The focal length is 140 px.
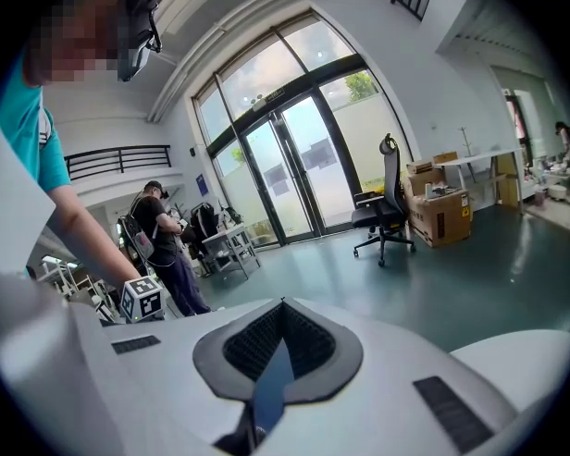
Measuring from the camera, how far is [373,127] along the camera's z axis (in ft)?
5.435

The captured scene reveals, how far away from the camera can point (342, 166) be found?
2002mm

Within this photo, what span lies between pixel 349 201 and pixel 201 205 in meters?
3.028

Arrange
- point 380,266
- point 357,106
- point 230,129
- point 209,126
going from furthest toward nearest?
point 209,126, point 230,129, point 357,106, point 380,266

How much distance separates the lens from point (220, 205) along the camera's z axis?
2.738 metres

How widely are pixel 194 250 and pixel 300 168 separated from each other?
2633 mm

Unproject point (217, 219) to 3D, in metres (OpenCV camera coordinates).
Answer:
(-1.379, -0.173, 2.716)

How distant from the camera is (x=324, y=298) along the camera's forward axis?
3.683ft

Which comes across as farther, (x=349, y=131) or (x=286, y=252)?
(x=286, y=252)

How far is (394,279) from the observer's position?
94.9 centimetres

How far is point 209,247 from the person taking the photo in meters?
2.295

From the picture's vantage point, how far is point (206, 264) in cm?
298.5

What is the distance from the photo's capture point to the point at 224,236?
1.911 metres

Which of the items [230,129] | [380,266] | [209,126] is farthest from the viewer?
[209,126]

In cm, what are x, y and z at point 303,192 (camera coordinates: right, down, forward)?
(33.4, -61.8, 241.9)

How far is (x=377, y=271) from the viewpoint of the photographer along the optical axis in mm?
1135

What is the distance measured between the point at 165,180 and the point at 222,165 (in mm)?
1579

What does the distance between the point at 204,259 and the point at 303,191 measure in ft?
8.614

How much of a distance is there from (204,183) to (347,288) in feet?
11.082

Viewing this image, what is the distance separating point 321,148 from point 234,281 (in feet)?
8.456

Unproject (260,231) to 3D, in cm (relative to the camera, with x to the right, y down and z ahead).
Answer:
(-55.3, 8.3, 312.7)

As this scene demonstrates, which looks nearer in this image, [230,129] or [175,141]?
[230,129]

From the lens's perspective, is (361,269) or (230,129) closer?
(361,269)
